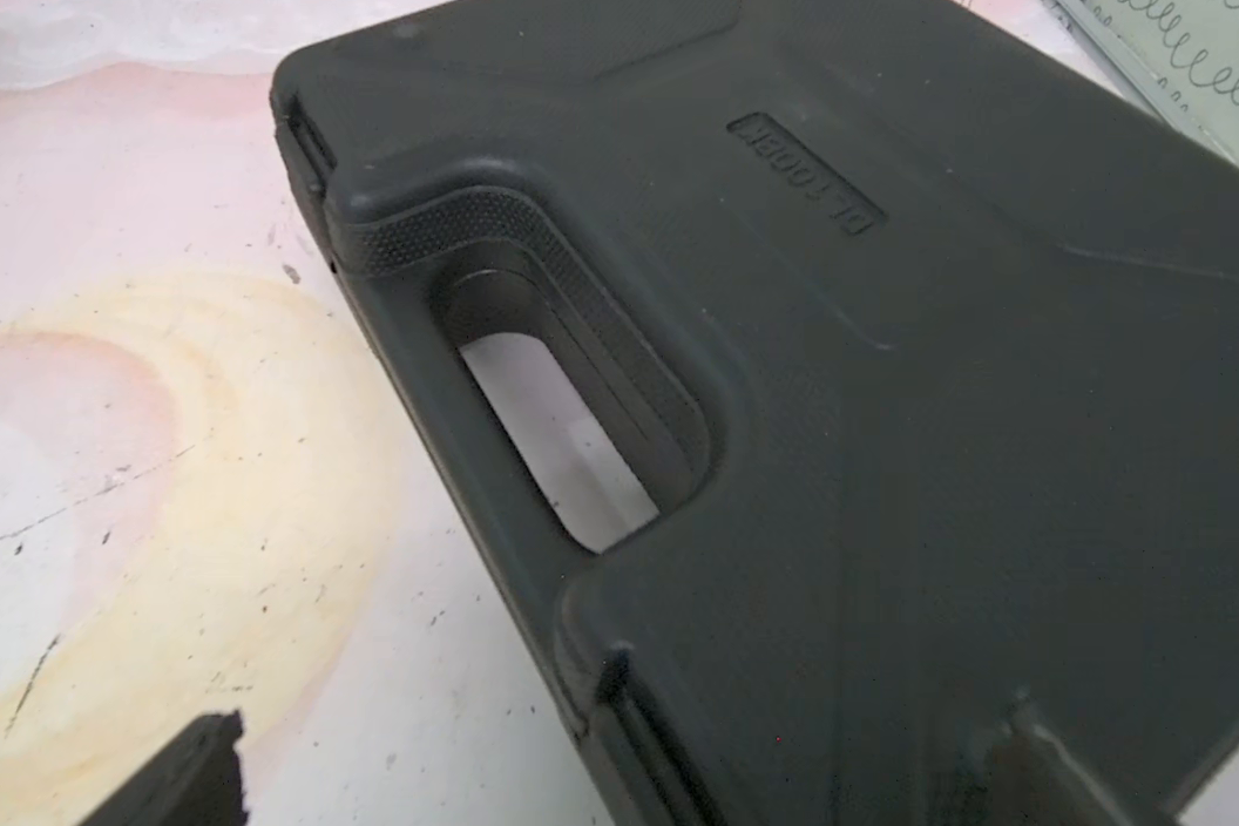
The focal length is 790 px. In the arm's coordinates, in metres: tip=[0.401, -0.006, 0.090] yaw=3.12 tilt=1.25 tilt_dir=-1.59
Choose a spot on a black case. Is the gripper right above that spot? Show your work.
Black case: at (1014, 367)
Going straight down, the gripper lands at: (606, 824)
Error right in the image ≈ 0.077 m
Error up in the image ≈ 0.068 m
Image right, in the arm's axes = (cos(yaw), sin(yaw)) = (cos(3.12), sin(3.12)) = (-1.000, 0.022)
Image up, in the arm's axes = (-sin(yaw), cos(yaw)) = (-0.022, -1.000)
Move = error right × image right + error up × image up = 0.077 × (-1.000, 0.022) + 0.068 × (-0.022, -1.000) = (-0.078, -0.066) m
Goal = tip + move = (0.401, -0.006) + (-0.078, -0.066) = (0.323, -0.072) m
Distance to move = √((-0.078)² + (-0.066)²) = 0.102 m
Lined up (within 0.02 m)? 0.102 ≥ 0.02, so no
